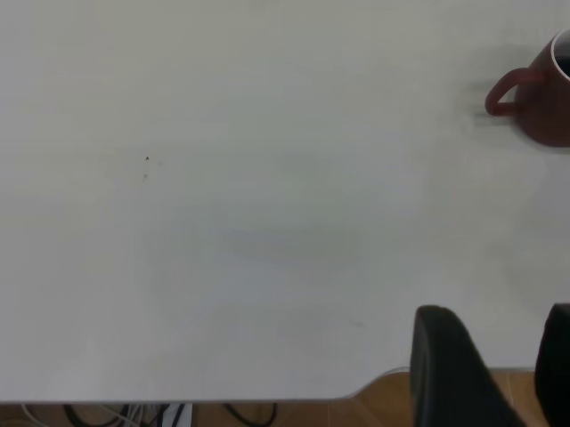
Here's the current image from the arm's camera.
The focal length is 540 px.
Relative to the camera, the cup @ (542, 107) sits at a depth of 52.4 centimetres.
Relative to the camera, pixel (171, 102) sits at a depth of 59.5 centimetres.
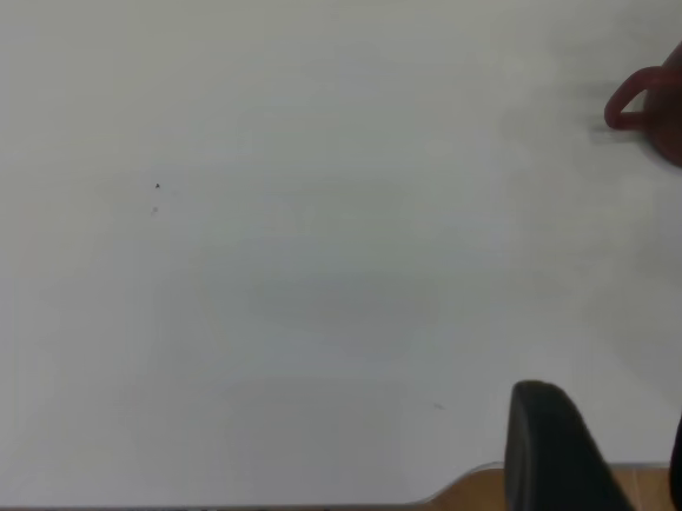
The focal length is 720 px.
Relative to the camera, the red cup @ (679, 111) sits at a depth of 52.2 centimetres.
Relative to the camera, pixel (24, 405) sits at a depth of 49.0 centimetres.
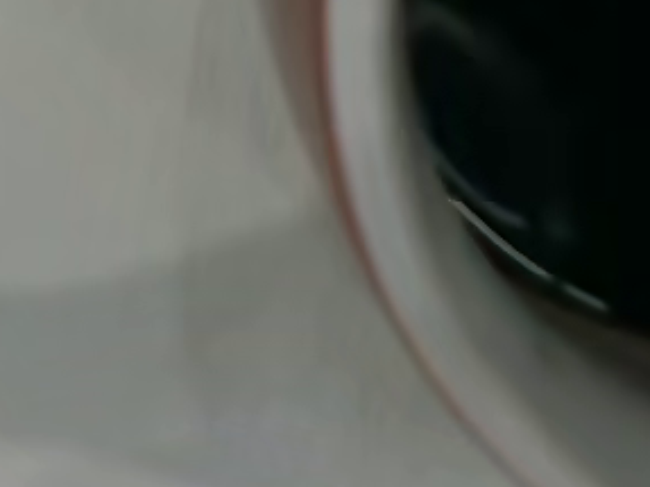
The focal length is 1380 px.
Relative to the camera, pixel (284, 300) sits at a depth of 19.8 centimetres.
Relative to the camera, pixel (3, 279) sits at a depth of 19.7 centimetres.
